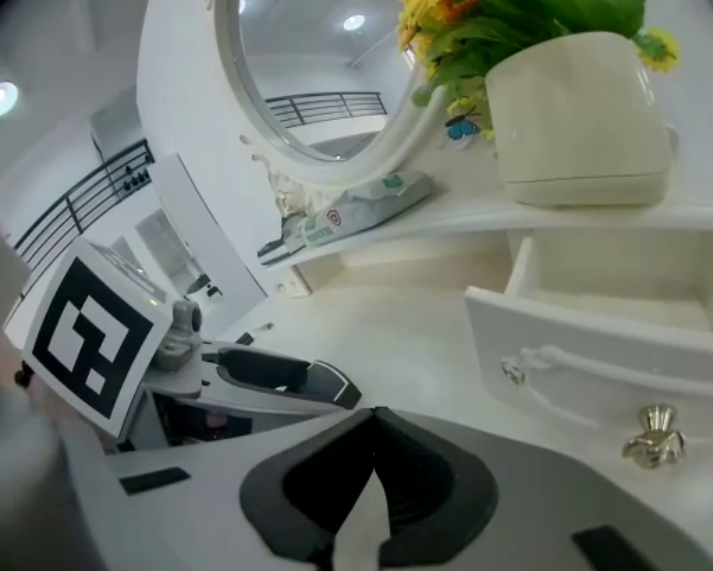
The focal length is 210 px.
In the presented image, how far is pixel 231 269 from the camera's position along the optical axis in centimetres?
147.9

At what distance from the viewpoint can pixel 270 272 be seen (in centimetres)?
49.3

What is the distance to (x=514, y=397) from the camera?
0.268ft

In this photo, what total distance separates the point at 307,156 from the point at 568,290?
1.501 feet

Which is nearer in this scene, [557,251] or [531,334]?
[531,334]

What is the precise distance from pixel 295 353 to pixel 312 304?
13.5 centimetres

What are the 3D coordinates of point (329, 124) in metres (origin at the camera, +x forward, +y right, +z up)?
(3.271, -0.513, 2.827)

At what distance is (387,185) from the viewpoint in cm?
21.8

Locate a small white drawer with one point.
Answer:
[624, 327]

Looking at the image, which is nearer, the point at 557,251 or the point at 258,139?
the point at 557,251

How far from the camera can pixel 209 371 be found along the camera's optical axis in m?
0.107

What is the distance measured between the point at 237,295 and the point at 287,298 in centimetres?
128.1

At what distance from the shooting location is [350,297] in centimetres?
33.7

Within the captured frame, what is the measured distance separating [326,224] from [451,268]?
0.549 feet

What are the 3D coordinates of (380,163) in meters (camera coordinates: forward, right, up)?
(0.268, 0.031, 0.167)

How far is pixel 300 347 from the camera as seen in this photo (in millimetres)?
279

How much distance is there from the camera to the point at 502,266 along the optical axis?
20.5 centimetres

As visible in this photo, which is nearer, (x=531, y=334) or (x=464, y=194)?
(x=531, y=334)
